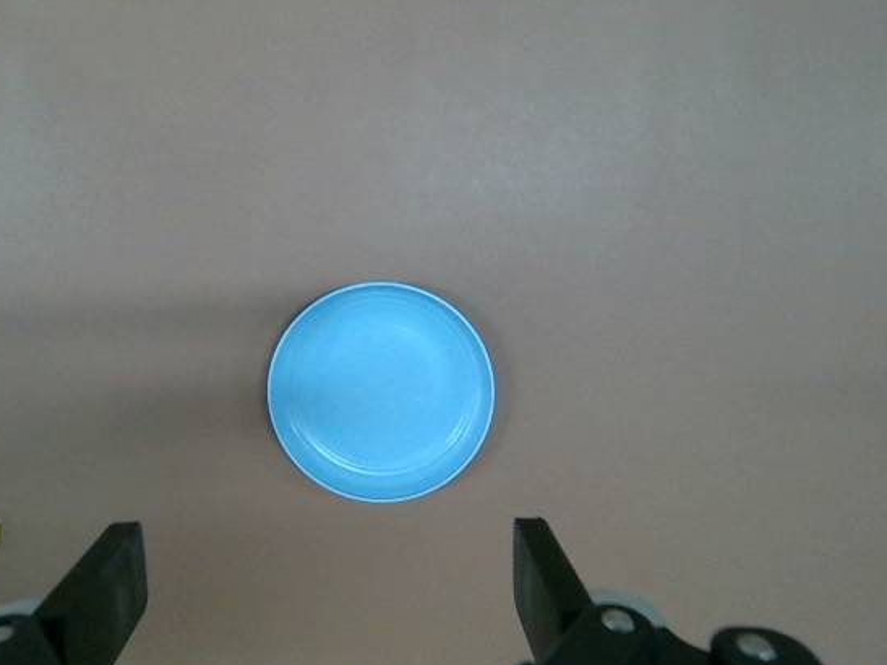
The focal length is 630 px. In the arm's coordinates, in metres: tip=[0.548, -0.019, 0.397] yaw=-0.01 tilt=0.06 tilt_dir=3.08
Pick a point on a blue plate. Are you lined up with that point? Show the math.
Blue plate: pixel (380, 381)
Where the gripper would land: (381, 316)
Offset right in the image ≈ -0.001 m
Offset up in the image ≈ -0.059 m
Image right, in the arm's axes = (cos(yaw), sin(yaw)) = (cos(-0.01), sin(-0.01)) = (1.000, -0.010)
Image up, in the arm's axes = (-sin(yaw), cos(yaw)) = (0.010, 1.000)
Move = offset right * image right + offset up * image up = -0.001 * (1.000, -0.010) + (-0.059) * (0.010, 1.000) = (-0.002, -0.059) m
Goal = tip + move = (0.548, -0.019) + (-0.002, -0.059) = (0.546, -0.078) m
Distance to move = sqrt((-0.002)^2 + (-0.059)^2) = 0.059 m
Lined up (within 0.02 m)? 0.059 >= 0.02, so no
